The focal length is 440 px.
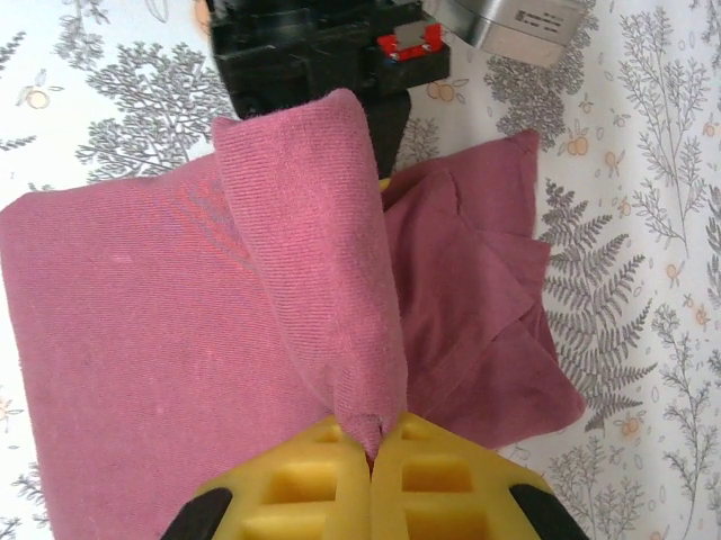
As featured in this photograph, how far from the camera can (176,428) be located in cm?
18.1

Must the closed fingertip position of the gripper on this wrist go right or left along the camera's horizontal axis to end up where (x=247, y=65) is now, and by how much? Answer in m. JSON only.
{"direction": "left", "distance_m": 0.032}

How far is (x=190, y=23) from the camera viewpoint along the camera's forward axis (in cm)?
20.2

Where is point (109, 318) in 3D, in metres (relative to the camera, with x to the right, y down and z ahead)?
(-0.104, 0.020, 0.179)

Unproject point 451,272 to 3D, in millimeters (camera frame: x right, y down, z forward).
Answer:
(45, 2, 225)

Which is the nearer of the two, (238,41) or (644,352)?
(238,41)

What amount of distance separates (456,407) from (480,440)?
0.022 meters

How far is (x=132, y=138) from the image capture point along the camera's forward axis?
0.635 ft

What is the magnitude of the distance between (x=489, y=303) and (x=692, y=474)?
0.211 meters

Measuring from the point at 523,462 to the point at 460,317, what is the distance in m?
0.102

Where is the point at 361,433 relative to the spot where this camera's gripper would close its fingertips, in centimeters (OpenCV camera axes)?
(-0.2, -0.6, -1.5)

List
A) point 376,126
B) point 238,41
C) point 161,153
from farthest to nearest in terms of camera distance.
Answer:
point 161,153, point 376,126, point 238,41

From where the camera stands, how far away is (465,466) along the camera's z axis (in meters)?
0.069

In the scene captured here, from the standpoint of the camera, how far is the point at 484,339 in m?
0.230

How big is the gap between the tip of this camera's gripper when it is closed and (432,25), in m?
0.114

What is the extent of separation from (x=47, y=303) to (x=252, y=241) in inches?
5.71

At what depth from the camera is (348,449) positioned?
0.075m

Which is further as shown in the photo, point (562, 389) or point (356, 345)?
point (562, 389)

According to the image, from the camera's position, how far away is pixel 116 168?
0.628 ft

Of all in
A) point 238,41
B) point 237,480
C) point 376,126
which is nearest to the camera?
point 237,480

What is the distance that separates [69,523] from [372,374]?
180 millimetres

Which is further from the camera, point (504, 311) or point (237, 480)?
point (504, 311)

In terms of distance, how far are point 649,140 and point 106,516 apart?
1.209 feet

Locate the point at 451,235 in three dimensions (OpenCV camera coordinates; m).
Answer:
(0.045, -0.017, 0.225)

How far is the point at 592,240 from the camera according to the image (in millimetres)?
273

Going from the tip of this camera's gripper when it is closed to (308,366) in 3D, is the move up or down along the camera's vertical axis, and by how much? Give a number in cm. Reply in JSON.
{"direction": "up", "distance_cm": 1.7}

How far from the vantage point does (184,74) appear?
0.201 metres
